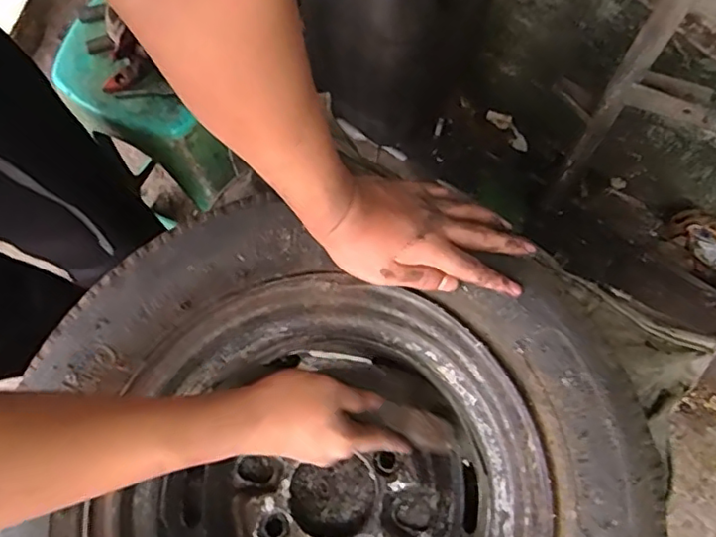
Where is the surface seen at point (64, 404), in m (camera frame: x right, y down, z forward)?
(-0.173, 0.081, 0.361)

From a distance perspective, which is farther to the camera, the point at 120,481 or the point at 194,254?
the point at 194,254

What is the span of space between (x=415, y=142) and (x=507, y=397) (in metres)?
0.708

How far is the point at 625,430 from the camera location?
42.1 centimetres

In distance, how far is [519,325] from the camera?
0.454m

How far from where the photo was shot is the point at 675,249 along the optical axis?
3.505ft

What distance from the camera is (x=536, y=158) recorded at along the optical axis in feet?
3.921

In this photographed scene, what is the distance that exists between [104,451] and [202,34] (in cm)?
24.1

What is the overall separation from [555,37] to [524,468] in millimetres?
808

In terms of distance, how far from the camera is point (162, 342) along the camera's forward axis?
47.4 centimetres

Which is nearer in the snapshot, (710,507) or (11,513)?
(11,513)

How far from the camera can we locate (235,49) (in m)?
0.300

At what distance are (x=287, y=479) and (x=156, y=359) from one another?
161mm

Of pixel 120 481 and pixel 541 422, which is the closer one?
pixel 120 481

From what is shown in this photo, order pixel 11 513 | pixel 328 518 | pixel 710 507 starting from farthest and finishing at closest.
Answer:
pixel 710 507 > pixel 328 518 > pixel 11 513

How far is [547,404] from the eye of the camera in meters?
0.438

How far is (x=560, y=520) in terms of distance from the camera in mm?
416

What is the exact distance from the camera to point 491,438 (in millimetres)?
472

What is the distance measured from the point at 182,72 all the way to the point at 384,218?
0.178 metres

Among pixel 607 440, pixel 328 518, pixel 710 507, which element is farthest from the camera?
pixel 710 507

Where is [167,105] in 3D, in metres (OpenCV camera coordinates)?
(-0.249, -0.213, 0.793)

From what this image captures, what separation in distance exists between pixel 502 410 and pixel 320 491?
19.0cm

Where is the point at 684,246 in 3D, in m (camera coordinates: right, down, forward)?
(0.596, -0.041, 1.065)
